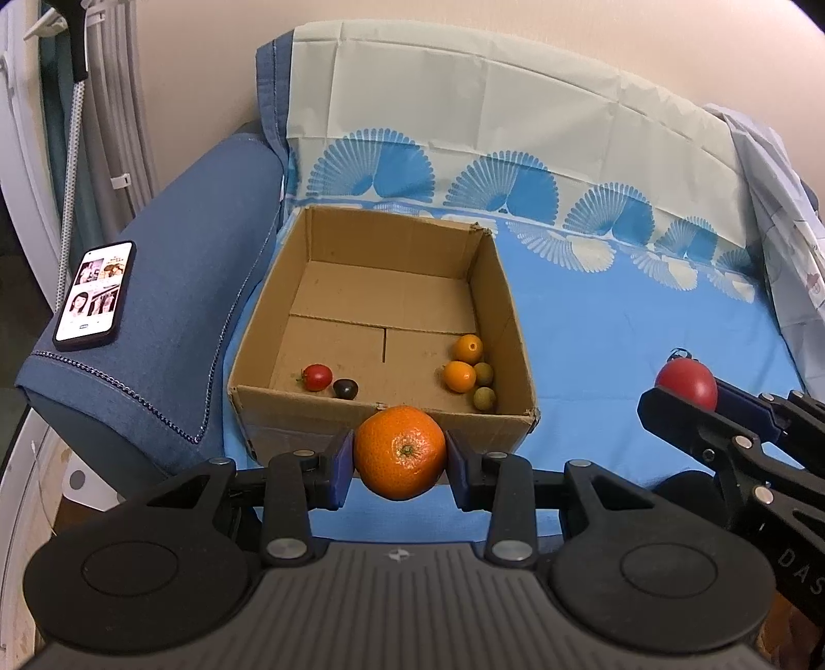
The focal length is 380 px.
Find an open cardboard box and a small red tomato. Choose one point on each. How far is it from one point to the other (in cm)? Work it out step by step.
Open cardboard box: at (508, 320), depth ~ 43.8 cm
Small red tomato: at (316, 377), depth ~ 42.4 cm
Offset in the image plane ~ 23.1 cm
Depth offset = 43.8 - 42.4 = 1.4 cm
Distance = sqrt(offset in the image plane**2 + depth offset**2) = sqrt(23.1**2 + 1.4**2) = 23.1 cm
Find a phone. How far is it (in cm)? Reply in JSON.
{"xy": [95, 290], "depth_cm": 30.5}
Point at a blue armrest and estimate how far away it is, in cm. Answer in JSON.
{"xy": [186, 288], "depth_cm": 38.7}
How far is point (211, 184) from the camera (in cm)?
52.6
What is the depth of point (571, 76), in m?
0.62
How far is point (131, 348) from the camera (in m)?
0.30
